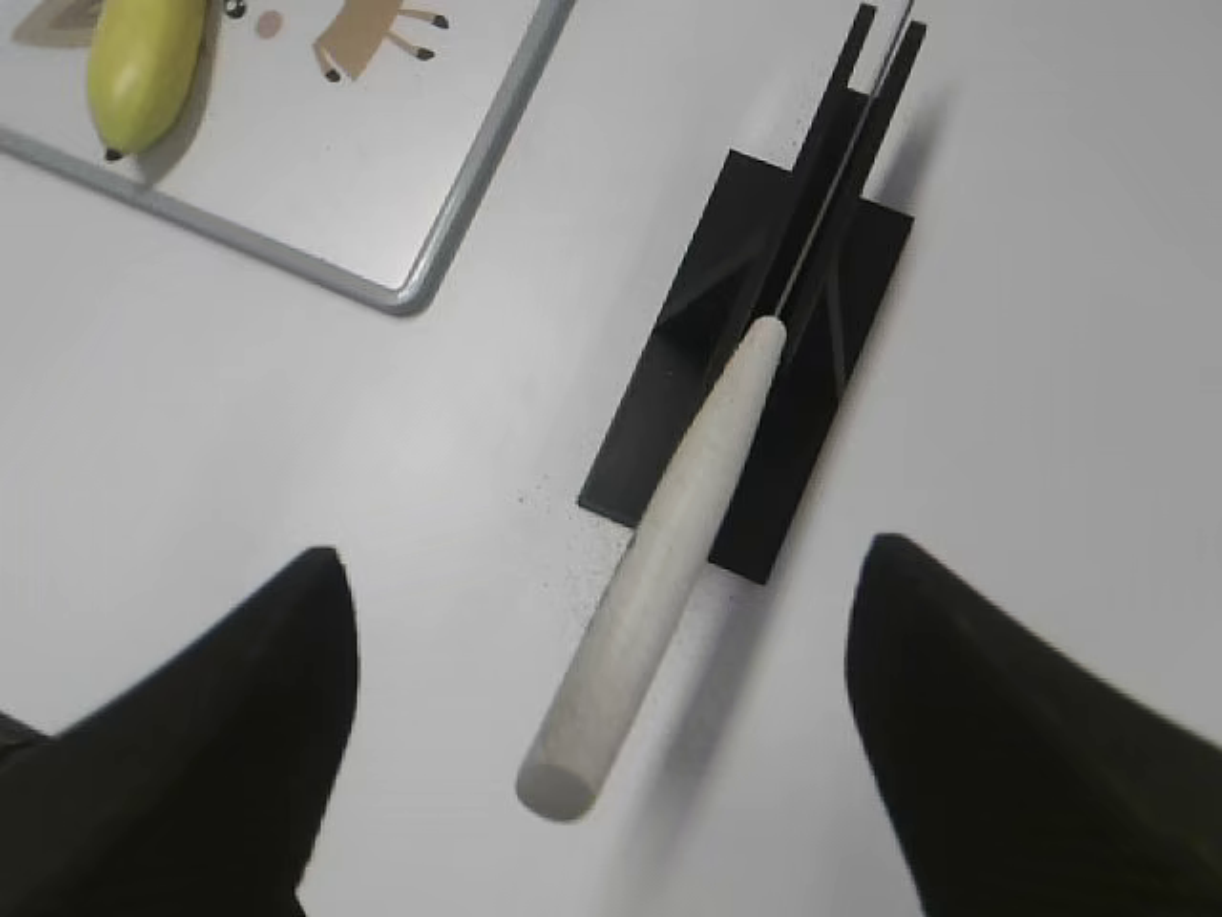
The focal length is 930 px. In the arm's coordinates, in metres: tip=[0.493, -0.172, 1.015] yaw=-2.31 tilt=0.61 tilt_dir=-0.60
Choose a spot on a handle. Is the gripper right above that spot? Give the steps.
Handle: at (659, 575)
Where the gripper would land: (638, 608)
Gap right in the picture ≈ 0.005 m
Gap up in the picture ≈ 0.007 m
Picture right, in the arm's axes = (cos(yaw), sin(yaw)) = (cos(-2.31), sin(-2.31)) = (-0.674, -0.739)
Picture up, in the arm's axes = (-sin(yaw), cos(yaw)) = (0.739, -0.674)
Move = gap right × picture right + gap up × picture up = 0.005 × (-0.674, -0.739) + 0.007 × (0.739, -0.674) = (0.002, -0.008) m
Goal = tip + move = (0.493, -0.172) + (0.002, -0.008) = (0.495, -0.180) m
Length of the move = √(0.002² + (-0.008)²) = 0.008 m
Lined up (within 0.02 m)? 0.008 < 0.02, so yes
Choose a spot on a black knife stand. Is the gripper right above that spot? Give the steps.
Black knife stand: at (829, 398)
Where the gripper would land: (638, 608)
Gap right in the picture ≈ 0.066 m
Gap up in the picture ≈ 0.075 m
Picture right, in the arm's axes = (cos(yaw), sin(yaw)) = (cos(-2.31), sin(-2.31)) = (-0.674, -0.739)
Picture up, in the arm's axes = (-sin(yaw), cos(yaw)) = (0.739, -0.674)
Move = gap right × picture right + gap up × picture up = 0.066 × (-0.674, -0.739) + 0.075 × (0.739, -0.674) = (0.011, -0.099) m
Goal = tip + move = (0.493, -0.172) + (0.011, -0.099) = (0.504, -0.271) m
Length of the move = √(0.011² + (-0.099)²) = 0.100 m
Lined up (within 0.02 m)? 0.100 ≥ 0.02, so no
